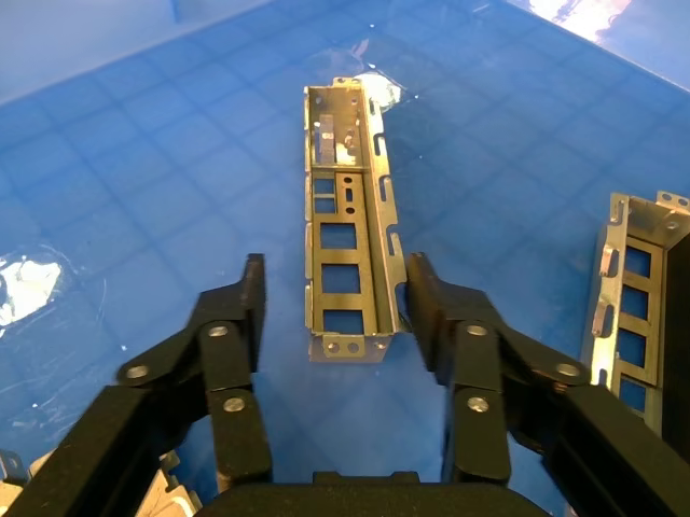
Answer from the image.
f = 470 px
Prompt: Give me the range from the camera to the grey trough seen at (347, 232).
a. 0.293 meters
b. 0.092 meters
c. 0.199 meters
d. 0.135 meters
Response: c

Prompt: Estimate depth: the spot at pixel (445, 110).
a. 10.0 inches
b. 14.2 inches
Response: a

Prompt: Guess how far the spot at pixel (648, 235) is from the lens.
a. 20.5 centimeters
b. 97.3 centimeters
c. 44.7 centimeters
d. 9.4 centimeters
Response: a

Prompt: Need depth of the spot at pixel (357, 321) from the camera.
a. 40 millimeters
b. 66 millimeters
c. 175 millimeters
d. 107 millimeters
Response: c

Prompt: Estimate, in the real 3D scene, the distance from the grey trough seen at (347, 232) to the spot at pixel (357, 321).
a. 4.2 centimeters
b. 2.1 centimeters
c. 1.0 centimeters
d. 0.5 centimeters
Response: a

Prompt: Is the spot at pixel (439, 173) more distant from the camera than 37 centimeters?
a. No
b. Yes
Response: a

